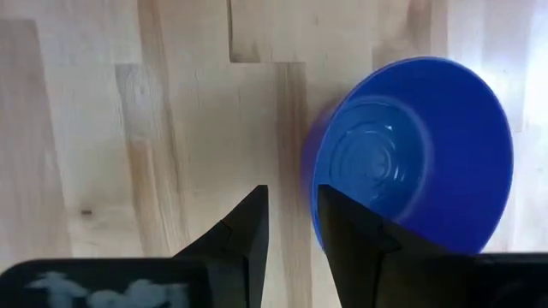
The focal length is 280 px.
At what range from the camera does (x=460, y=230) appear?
154mm

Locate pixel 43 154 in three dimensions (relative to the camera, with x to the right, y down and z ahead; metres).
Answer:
(-0.114, 0.000, 0.137)

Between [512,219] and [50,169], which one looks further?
[512,219]

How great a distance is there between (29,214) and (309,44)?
174 mm

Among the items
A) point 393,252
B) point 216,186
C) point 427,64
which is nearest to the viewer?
point 393,252

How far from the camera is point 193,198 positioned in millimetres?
159

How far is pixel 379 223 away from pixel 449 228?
0.112m

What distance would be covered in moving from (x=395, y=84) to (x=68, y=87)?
16.7cm

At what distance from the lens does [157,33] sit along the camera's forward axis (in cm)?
14.3

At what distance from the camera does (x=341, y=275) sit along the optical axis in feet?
0.273

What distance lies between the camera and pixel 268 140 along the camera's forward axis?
0.164 metres

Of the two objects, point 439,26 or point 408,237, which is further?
point 439,26

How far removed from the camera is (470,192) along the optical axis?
157mm

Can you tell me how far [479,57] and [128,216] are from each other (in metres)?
0.247

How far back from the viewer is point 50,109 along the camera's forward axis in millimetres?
135

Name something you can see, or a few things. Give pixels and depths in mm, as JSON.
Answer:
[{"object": "blue bowl", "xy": [420, 146], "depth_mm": 169}]

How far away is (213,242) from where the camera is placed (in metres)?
0.064

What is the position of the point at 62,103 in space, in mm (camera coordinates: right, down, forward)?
(-105, -25, 136)
